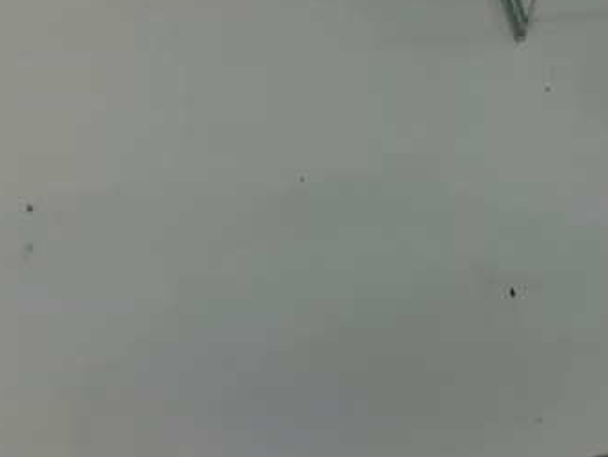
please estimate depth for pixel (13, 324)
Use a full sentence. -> The range from the camera to pixel (13, 324) is 48.3 cm.
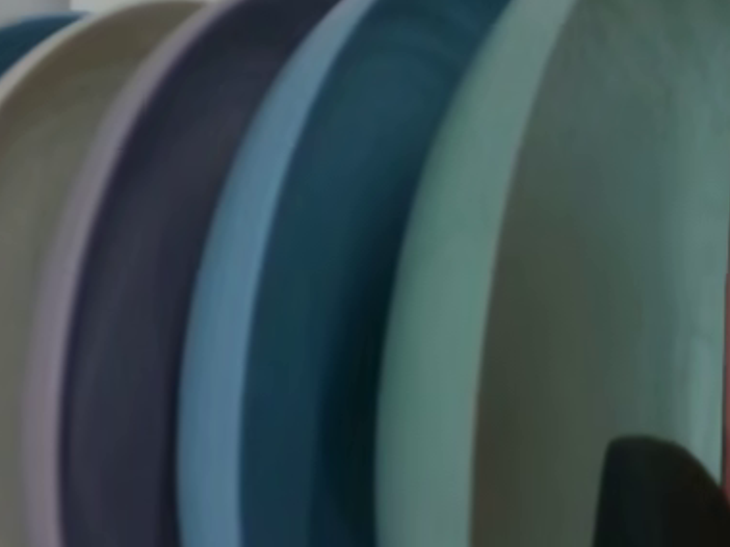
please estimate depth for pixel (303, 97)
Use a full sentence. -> The range from the camera to pixel (303, 97) is 21.0 cm.
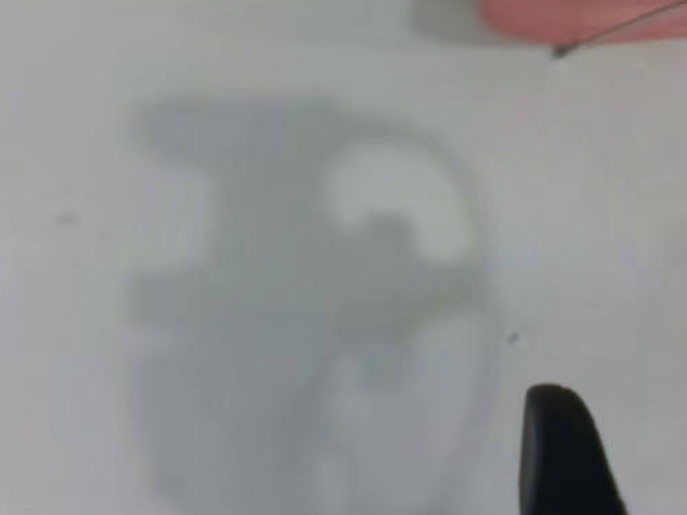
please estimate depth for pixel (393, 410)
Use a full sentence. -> The range from the camera to pixel (393, 410) is 41.9 cm.
